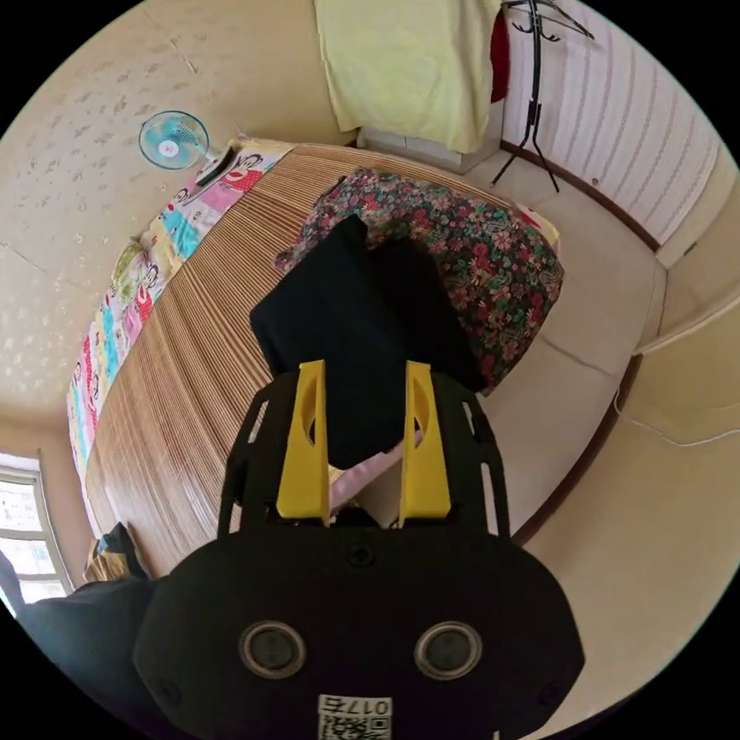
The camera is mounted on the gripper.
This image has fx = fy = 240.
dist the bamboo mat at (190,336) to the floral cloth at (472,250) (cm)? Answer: My estimate is 64.7 cm.
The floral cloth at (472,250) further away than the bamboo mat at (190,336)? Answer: No.
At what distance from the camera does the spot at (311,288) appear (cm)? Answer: 28.6 cm, roughly.
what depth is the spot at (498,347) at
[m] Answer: 0.309 m from the camera.
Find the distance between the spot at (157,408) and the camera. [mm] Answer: About 498 mm.
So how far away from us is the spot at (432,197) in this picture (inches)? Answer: Its depth is about 13.2 in.
